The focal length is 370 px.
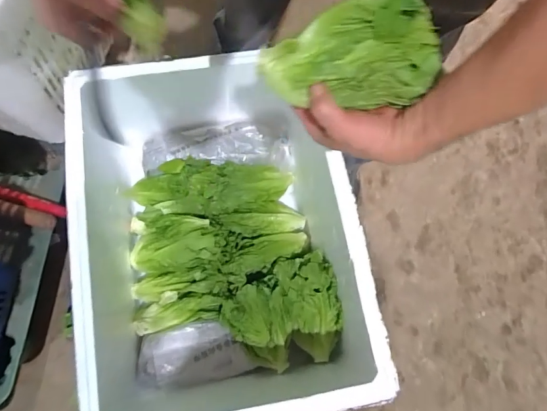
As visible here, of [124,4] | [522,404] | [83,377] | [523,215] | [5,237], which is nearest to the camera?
[124,4]

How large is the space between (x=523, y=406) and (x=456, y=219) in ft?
1.389

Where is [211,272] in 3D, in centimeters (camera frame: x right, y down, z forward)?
(-12.5, 13.2, 72.7)

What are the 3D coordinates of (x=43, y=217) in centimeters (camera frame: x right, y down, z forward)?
(-43.7, 2.3, 67.0)

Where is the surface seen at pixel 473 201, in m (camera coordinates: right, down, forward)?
(0.500, -0.012, 0.970)

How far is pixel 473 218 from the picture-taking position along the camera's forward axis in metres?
0.964

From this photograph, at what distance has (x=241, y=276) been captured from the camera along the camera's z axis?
28.61 inches

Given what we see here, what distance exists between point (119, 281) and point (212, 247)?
0.185 m

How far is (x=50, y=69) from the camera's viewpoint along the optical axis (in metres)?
0.569

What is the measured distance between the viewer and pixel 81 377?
49.8 centimetres

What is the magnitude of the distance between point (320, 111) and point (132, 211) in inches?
23.64

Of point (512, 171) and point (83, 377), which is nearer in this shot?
point (83, 377)

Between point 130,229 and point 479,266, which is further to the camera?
point 479,266

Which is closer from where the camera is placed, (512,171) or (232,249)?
(232,249)

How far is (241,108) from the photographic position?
0.780 m

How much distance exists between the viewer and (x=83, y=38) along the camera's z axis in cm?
34.1

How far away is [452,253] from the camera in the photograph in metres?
0.938

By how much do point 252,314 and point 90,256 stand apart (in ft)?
1.003

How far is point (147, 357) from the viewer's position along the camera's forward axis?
2.219ft

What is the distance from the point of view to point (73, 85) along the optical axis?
23.87 inches

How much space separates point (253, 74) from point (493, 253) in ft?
2.386

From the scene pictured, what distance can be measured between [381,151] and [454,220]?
689 millimetres

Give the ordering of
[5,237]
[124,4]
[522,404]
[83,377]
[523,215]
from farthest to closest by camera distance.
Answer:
[523,215], [522,404], [5,237], [83,377], [124,4]
